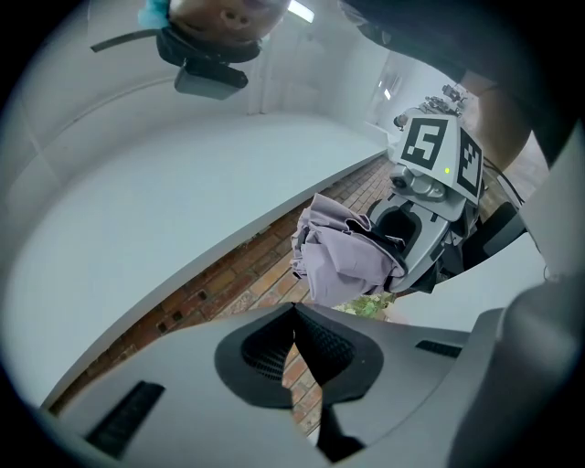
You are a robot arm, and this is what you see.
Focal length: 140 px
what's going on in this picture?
it's a fisheye view from a gripper, showing its dark jaws, a second gripper with black-and-white markers next to a bundle of pale purple fabric, a white surface, a brick-patterned floor and part of a person's face at the top.
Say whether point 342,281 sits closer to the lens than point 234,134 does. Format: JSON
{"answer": true}
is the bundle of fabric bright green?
no, it's a pale purple colour.
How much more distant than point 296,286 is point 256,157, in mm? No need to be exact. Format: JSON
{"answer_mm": 216}
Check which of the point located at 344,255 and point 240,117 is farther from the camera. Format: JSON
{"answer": "point 240,117"}
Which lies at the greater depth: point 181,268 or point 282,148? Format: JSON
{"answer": "point 282,148"}
